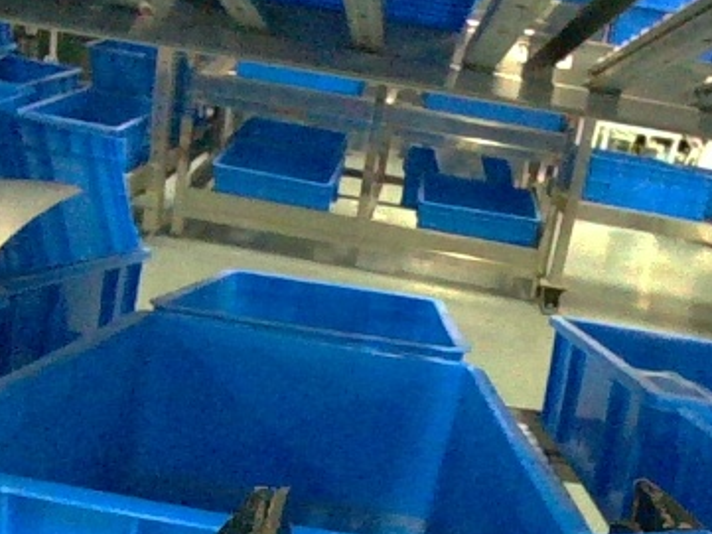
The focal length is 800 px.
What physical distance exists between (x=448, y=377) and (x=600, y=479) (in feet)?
0.862

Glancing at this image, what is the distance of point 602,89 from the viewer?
40.50 inches

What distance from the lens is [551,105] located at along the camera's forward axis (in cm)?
102.7

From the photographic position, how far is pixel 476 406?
2.116 feet

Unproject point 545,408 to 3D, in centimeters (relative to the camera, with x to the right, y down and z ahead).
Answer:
(27.2, 20.5, 112.0)

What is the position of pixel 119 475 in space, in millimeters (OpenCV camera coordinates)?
(-210, 186, 701)

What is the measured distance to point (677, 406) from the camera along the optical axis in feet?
2.297

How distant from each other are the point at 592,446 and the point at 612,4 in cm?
48.2

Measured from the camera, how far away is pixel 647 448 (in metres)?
0.738

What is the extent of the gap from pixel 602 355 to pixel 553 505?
0.517m

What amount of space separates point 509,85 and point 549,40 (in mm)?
116

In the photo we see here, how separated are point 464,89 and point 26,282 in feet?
1.909

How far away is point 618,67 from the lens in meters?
0.890

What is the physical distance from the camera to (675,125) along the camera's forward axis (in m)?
1.031

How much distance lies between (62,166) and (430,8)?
0.454 metres

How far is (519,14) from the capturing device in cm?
72.7

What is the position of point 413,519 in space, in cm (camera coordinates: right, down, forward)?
(5.3, 23.7, 72.6)

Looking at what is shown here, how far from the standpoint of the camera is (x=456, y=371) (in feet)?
2.379
